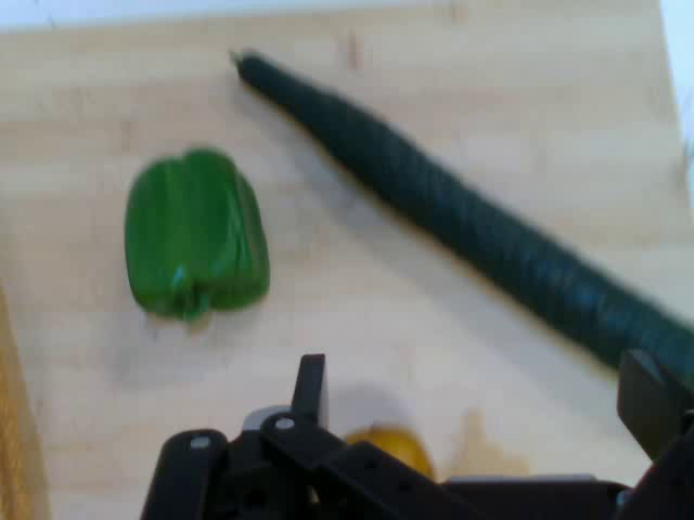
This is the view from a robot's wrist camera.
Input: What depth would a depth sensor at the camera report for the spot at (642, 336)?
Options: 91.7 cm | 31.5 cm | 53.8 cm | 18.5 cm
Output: 31.5 cm
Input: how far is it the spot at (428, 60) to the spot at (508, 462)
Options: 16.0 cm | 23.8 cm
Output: 23.8 cm
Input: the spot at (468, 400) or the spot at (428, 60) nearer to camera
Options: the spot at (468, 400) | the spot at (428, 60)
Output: the spot at (468, 400)
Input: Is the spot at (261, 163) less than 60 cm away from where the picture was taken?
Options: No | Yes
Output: Yes
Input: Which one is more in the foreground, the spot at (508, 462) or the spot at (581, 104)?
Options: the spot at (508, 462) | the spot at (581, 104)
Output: the spot at (508, 462)
